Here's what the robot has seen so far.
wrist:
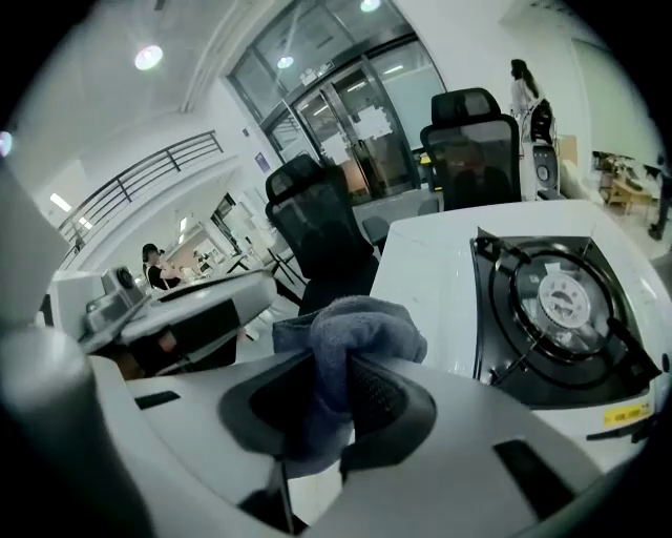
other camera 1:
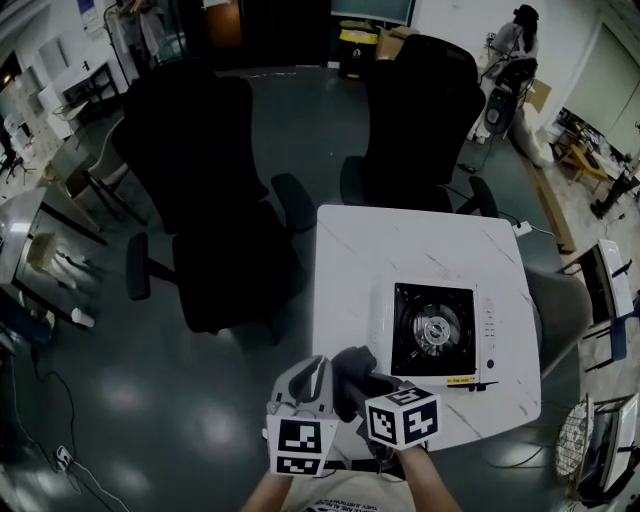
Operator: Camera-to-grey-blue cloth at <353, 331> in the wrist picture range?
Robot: roughly 97 millimetres
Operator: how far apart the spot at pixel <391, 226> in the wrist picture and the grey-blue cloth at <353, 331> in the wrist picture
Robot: roughly 465 millimetres
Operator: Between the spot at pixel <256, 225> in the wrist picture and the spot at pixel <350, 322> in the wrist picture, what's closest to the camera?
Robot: the spot at pixel <350, 322> in the wrist picture
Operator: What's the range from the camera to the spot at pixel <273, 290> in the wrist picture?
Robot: roughly 113 millimetres
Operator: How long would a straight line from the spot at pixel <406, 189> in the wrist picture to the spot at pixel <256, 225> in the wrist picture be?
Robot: roughly 3864 millimetres
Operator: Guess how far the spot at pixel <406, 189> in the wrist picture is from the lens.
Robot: roughly 2636 millimetres
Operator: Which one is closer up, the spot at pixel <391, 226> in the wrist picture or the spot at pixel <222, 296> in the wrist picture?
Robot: the spot at pixel <222, 296> in the wrist picture
